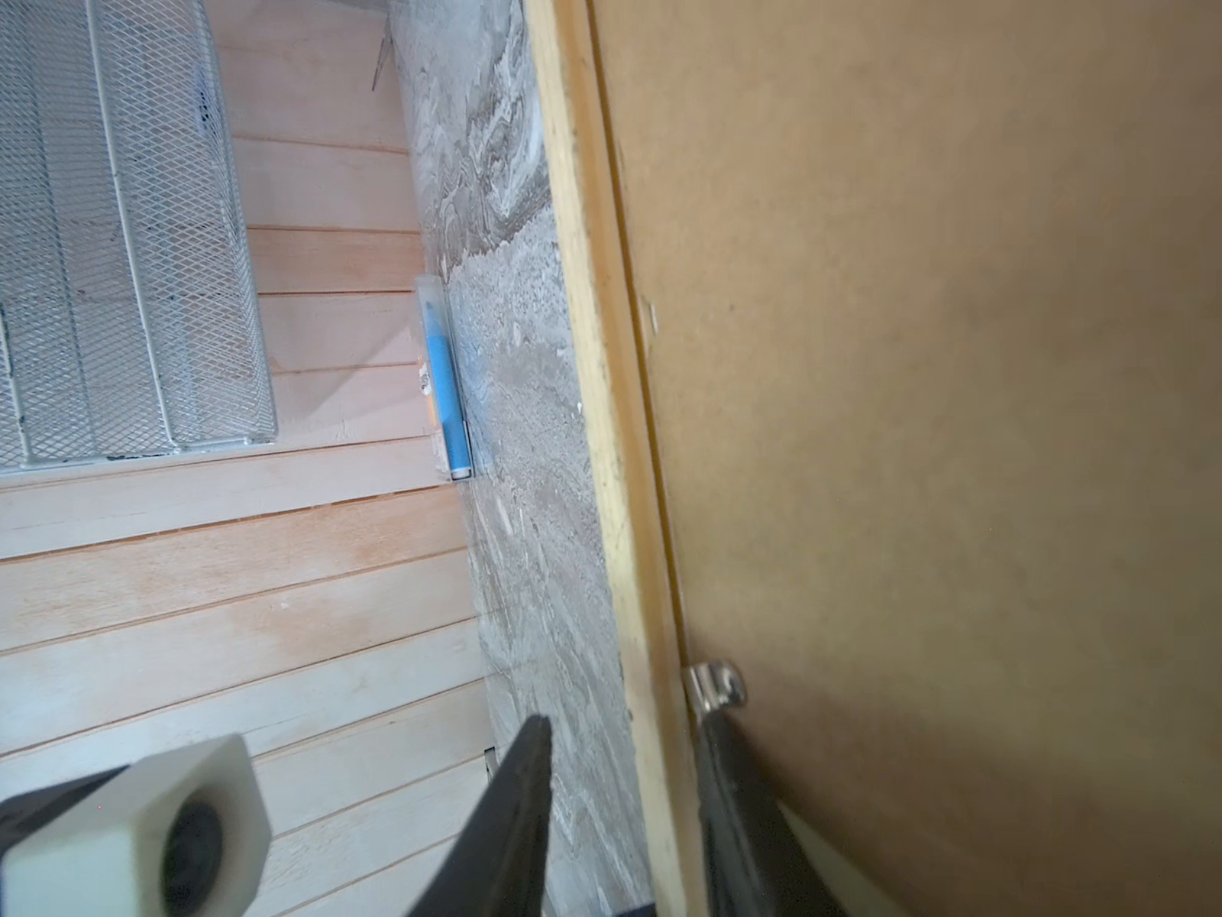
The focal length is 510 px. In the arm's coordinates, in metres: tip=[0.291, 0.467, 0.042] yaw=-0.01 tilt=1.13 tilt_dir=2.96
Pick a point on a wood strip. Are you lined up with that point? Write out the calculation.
Wood strip: pixel (581, 170)
Where the gripper would land if lowered straight down: (642, 733)
Gap right in the image ~ -0.023 m
Gap up in the image ~ 0.093 m
Image right, in the arm's axes = (cos(yaw), sin(yaw)) = (cos(-0.01), sin(-0.01)) = (1.000, -0.010)
Image up, in the arm's axes = (-sin(yaw), cos(yaw)) = (0.010, 1.000)
Move = gap right * image right + gap up * image up = -0.023 * (1.000, -0.010) + 0.093 * (0.010, 1.000) = (-0.022, 0.093) m
New position = tip + move = (0.291, 0.467) + (-0.022, 0.093) = (0.269, 0.560) m
Length of the move = sqrt((-0.022)**2 + 0.093**2) = 0.096 m
Lined up (within 0.02 m)? 0.096 >= 0.02, so no
